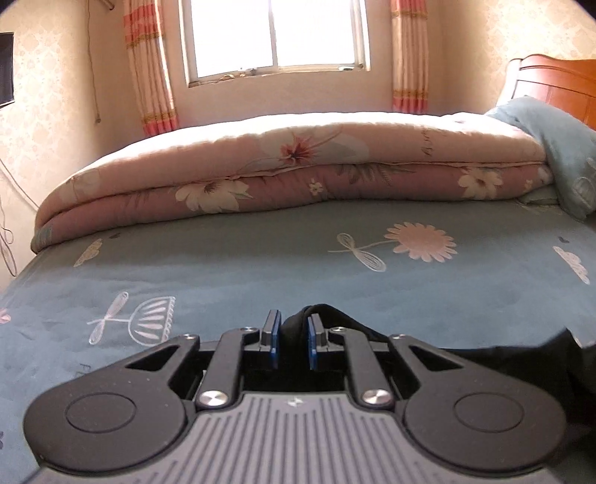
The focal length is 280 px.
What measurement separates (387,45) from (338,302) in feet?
7.020

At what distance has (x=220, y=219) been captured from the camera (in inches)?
24.01

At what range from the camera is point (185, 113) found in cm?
182.4

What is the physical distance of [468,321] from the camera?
31.2 centimetres

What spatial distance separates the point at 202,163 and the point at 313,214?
0.282m

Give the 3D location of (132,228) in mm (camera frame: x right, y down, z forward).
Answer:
(-408, -57, 616)

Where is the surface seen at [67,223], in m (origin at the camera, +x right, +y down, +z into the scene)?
(-0.649, -0.080, 0.600)

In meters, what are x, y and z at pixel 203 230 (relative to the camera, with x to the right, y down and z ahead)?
(-0.194, -0.045, 0.573)

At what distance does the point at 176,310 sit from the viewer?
373mm

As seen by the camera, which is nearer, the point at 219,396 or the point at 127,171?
the point at 219,396

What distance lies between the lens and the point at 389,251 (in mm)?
459

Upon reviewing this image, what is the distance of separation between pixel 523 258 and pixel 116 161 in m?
0.971

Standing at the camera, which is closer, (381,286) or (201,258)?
(381,286)

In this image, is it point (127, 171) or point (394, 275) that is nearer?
point (394, 275)

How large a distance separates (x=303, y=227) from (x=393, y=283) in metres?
0.222

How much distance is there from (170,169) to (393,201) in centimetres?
53.9

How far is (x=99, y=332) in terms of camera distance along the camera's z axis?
1.096 ft

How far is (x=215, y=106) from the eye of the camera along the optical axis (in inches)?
71.99

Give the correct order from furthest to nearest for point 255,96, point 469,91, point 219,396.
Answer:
point 255,96 → point 469,91 → point 219,396

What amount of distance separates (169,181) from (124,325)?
39.2 centimetres

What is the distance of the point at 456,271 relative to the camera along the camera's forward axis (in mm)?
400

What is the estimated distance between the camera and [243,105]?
184.8 centimetres

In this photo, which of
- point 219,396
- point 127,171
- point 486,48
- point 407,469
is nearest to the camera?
point 407,469
